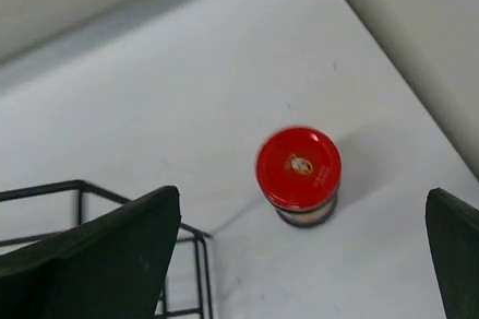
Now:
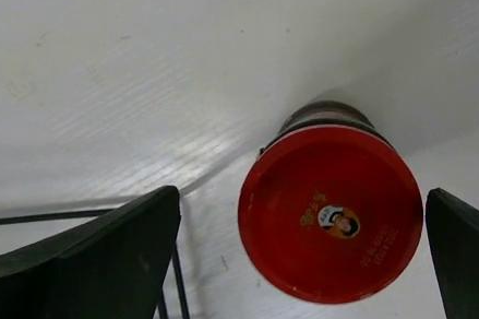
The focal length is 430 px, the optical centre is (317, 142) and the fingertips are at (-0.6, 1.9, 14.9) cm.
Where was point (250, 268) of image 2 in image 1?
[257, 285]
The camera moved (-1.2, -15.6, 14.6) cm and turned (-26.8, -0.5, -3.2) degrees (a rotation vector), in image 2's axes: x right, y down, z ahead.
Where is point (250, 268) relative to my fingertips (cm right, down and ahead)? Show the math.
In image 1: (257, 285)
Lens distortion: small
Without the rotation = (257, 285) rotated by (26.8, 0.5, 3.2) degrees = (261, 75)
Shift in y = 75 - 268 = -193 px
Pixels from centre = 75 - 142 = -67 px
Depth = (focal length * move down - pixels from centre * move ahead) / shift = (430 * (-15.6) - (-67) * 14.6) / (-193) = (-6708 - (-978.2)) / (-193) = -5729.8 / (-193) = 29.7 cm
Right of the camera = (x - centre x) * depth / focal length = (250 - 317) * 29.7 / 430 = -4.6 cm
Down from the camera = (y - centre y) * depth / focal length = (268 - 142) * 29.7 / 430 = 8.7 cm
Offset = (right, down, depth) - fingertips = (-4.6, 8.7, 29.7) - (-0.6, 1.9, 14.9) = (-4.0, 6.8, 14.8) cm
Between the fingers? no
